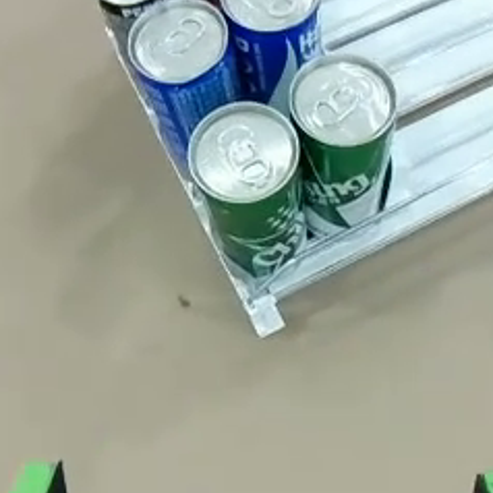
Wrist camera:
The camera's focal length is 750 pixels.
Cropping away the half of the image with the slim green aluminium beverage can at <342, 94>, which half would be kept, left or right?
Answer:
left
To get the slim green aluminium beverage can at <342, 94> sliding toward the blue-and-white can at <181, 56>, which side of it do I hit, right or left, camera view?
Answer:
right
